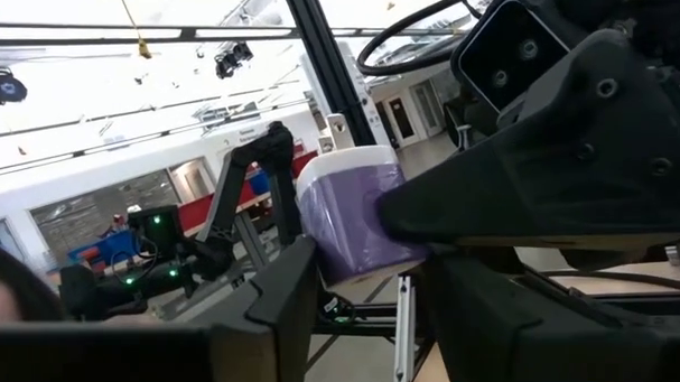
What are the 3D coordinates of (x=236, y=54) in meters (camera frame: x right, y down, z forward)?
(-1.182, -1.567, 4.157)

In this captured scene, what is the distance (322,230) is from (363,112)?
42.6 centimetres

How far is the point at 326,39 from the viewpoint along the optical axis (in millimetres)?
504

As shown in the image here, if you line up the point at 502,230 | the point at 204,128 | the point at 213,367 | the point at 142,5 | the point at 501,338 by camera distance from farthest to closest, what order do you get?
the point at 204,128
the point at 142,5
the point at 502,230
the point at 501,338
the point at 213,367

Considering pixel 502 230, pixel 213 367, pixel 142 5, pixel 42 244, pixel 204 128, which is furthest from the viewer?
pixel 204 128

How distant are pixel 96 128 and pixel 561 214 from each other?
16.279ft

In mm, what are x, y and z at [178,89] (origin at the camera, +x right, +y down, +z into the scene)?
(-1932, -1220, 4327)

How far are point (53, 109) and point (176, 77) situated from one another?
1258 millimetres

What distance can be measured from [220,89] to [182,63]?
2.300 ft

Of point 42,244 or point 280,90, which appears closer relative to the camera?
point 42,244

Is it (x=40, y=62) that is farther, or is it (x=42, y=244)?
(x=42, y=244)

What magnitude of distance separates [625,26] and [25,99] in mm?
4625

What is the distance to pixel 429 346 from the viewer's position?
0.53m

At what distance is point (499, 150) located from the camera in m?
0.10

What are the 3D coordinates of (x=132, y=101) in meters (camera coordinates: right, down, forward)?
(-2.366, -1.023, 4.110)

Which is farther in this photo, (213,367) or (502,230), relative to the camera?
(502,230)

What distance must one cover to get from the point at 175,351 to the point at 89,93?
4633mm

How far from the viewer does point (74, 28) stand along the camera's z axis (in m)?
3.09

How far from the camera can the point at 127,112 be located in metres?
4.12

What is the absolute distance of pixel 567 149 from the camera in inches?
3.88

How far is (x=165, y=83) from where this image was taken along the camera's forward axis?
4.10m

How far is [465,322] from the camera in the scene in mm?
76

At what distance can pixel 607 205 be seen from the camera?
0.309ft
